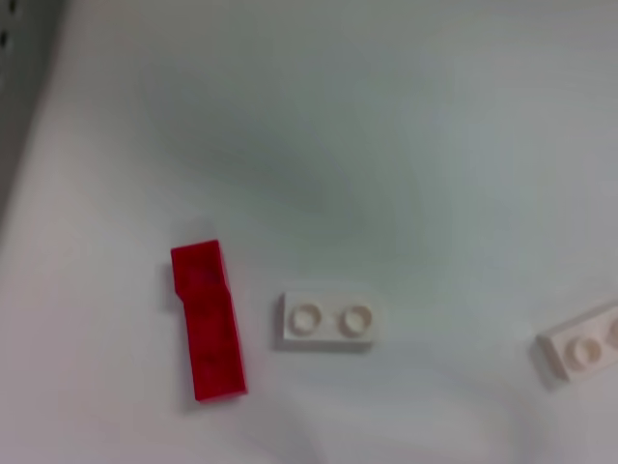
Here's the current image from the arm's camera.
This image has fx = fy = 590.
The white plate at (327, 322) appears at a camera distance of 18.3cm.
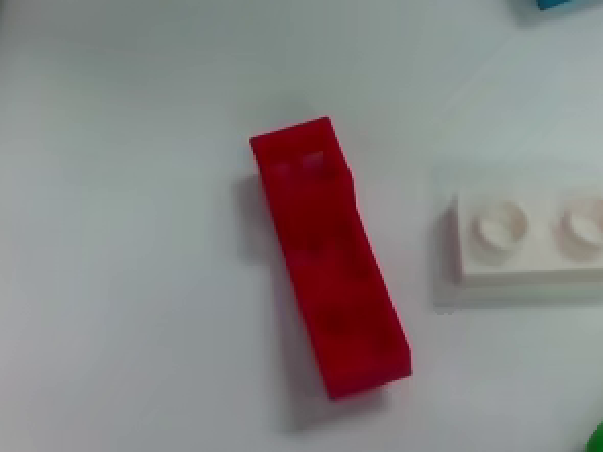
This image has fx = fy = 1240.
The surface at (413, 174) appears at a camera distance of 23.3cm.
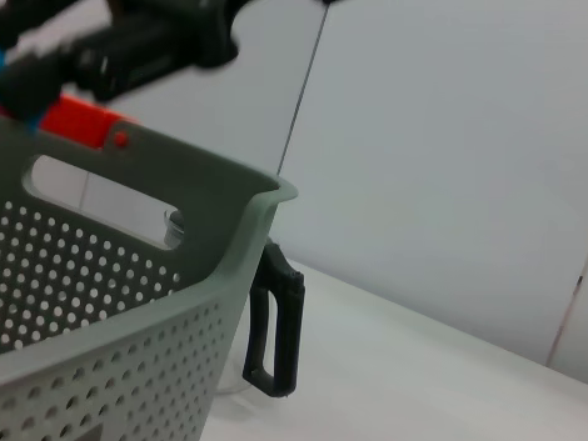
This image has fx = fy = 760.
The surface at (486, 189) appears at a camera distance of 91.7cm.
